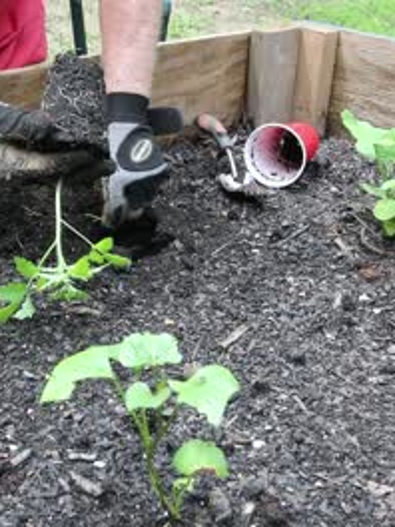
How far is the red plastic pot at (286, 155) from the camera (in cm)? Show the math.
Edges: (242, 150), (318, 150)
Physical span ≈ 17.9 cm
Apparent span = 318 − 242 = 76 px
Focal length ≈ 940 px
Depth = focal length × physical span / apparent span = 940 × 17.9 / 76 = 221.4 cm
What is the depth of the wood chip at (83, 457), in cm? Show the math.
Edges: (66, 456), (97, 458)
Physical span ≈ 4.4 cm
Apparent span = √((97 − 66)² + (458 − 456)²) = 31 px
Depth = focal length × physical span / apparent span = 940 × 4.4 / 31 = 133.4 cm
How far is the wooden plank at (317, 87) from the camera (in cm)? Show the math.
Edges: (331, 31), (320, 134)
Physical span ≈ 27.1 cm
Apparent span = √((331 − 320)² + (134 − 31)²) = 104 px
Depth = focal length × physical span / apparent span = 940 × 27.1 / 104 = 244.9 cm
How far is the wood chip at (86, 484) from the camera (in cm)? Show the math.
Edges: (69, 474), (103, 491)
Physical span ≈ 5.2 cm
Apparent span = √((103 − 69)² + (491 − 474)²) = 38 px
Depth = focal length × physical span / apparent span = 940 × 5.2 / 38 = 128.6 cm
